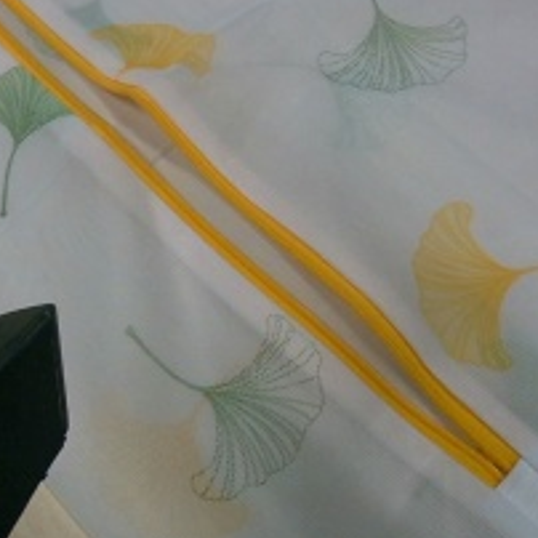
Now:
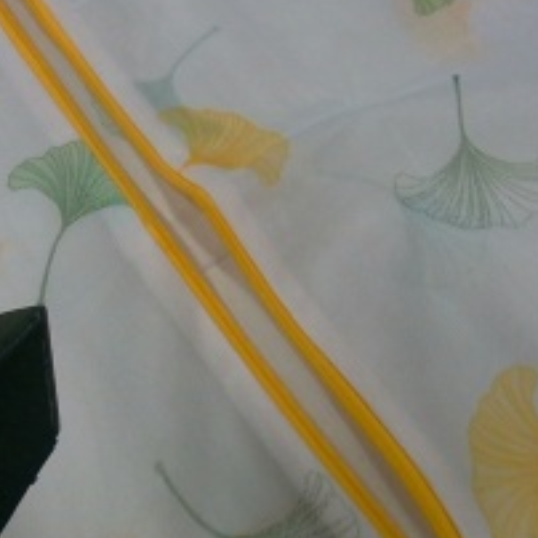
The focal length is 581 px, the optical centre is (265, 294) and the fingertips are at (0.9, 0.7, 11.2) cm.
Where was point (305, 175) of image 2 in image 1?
[233, 64]
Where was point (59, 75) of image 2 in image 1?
out of view
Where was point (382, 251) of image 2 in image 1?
[314, 122]
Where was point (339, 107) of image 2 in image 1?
[257, 1]
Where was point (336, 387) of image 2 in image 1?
[286, 242]
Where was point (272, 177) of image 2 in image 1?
[203, 68]
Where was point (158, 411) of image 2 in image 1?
[124, 288]
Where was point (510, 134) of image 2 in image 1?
[420, 2]
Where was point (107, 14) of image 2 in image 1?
out of view
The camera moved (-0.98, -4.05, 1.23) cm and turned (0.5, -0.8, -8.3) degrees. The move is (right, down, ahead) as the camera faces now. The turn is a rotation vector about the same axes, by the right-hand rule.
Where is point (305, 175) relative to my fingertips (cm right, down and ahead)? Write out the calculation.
Match in image 1: (233, 64)
Lens distortion: small
Corrected for the turn = (233, 64) rotated by (-0.5, 0.8, 8.3) degrees = (274, 68)
Disparity in y = 68 - 175 = -107 px
Pixels from centre = 68 - 294 = -226 px
Depth = (focal length * move down - pixels from centre * move ahead) / disparity = (581 * (-4.05) - (-226) * 1.23) / (-107) = (-2353.05 - (-277.98)) / (-107) = -2075.07 / (-107) = 19.4 cm
Right of the camera = (x - centre x) * depth / focal length = (305 - 265) * 19.4 / 581 = 1.3 cm
Down from the camera = (y - centre y) * depth / focal length = (175 - 294) * 19.4 / 581 = -4.0 cm
From the fingertips = (right, down, depth) - fingertips = (1.3, -4.0, 19.4) - (0.9, 0.7, 11.2) = (0.4, -4.7, 8.2) cm
Between the fingers? no
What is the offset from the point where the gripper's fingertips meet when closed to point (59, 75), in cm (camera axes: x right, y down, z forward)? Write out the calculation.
Match in image 1: out of view, so can't triangulate
Estimated depth: about 21.5 cm
Right of the camera = (x - centre x) * depth / focal length = (59 - 265) * 21.5 / 581 = -7.6 cm
Down from the camera = (y - centre y) * depth / focal length = (75 - 294) * 21.5 / 581 = -8.1 cm
From the fingertips = (right, down, depth) - fingertips = (-7.6, -8.1, 21.5) - (0.9, 0.7, 11.2) = (-8.5, -8.8, 10.3) cm
Between the fingers? no
